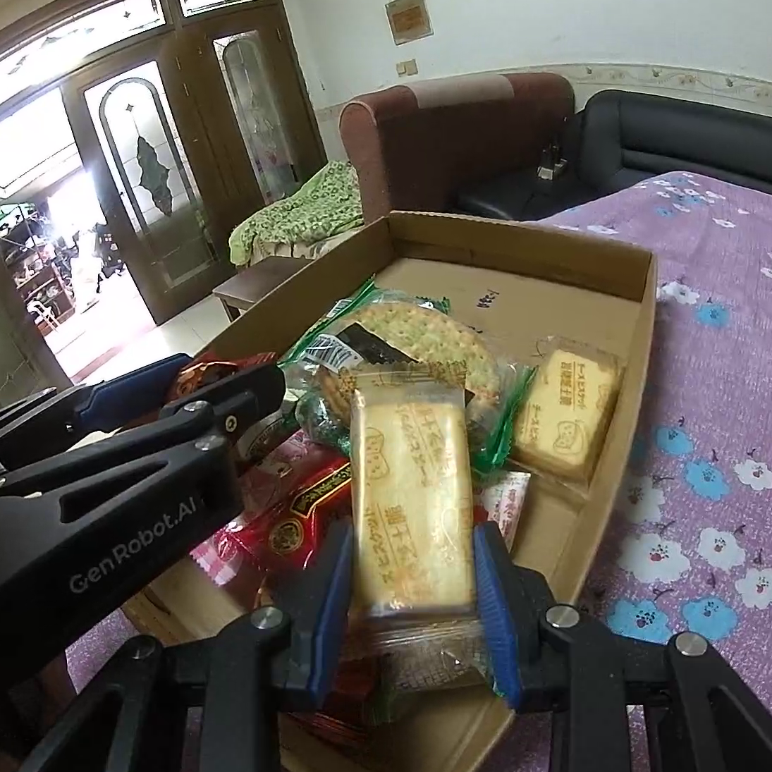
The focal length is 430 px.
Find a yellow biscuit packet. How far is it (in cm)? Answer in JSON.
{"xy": [407, 421], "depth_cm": 14.0}
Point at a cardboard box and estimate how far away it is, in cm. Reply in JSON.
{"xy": [541, 282], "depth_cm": 27.5}
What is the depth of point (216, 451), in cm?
8.6
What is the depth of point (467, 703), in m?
0.111
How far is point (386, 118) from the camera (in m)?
0.974
